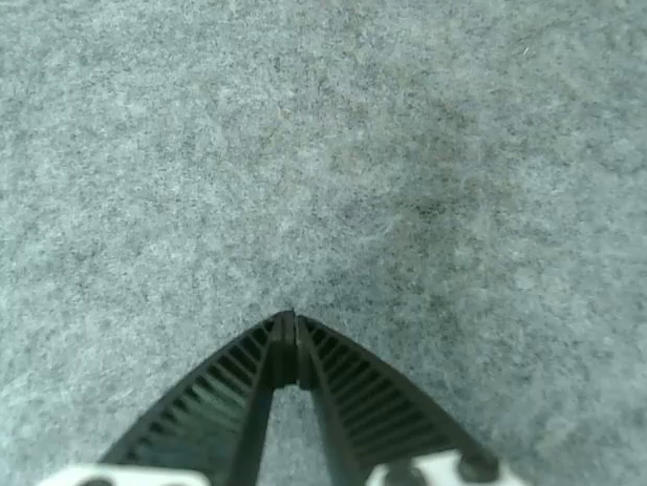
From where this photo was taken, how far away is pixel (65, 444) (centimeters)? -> Close to 14.4 cm.
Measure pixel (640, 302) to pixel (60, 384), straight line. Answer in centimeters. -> About 19.1 cm apart.
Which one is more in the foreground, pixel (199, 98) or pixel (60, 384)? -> Going with pixel (60, 384).
